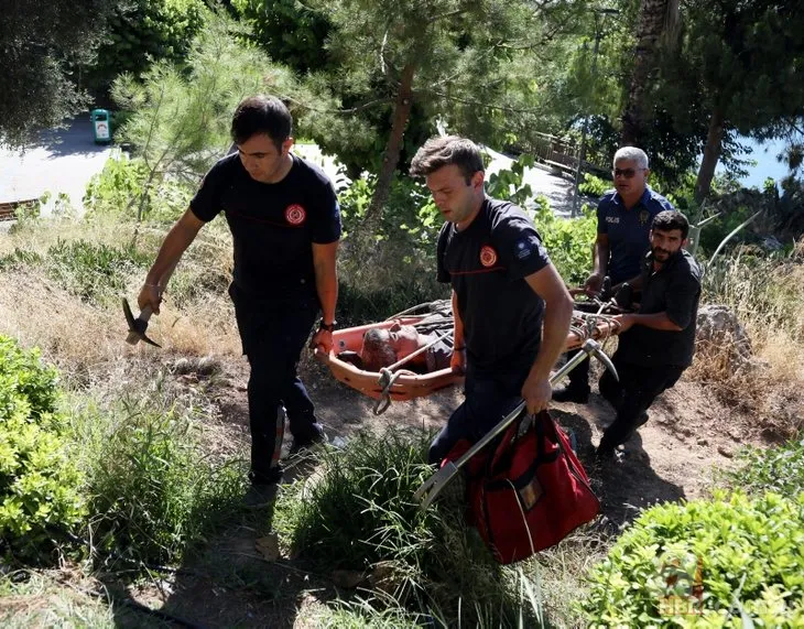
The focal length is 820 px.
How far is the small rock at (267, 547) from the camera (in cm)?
345.7
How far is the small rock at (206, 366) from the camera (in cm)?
520.3
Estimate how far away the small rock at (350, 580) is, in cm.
331.3
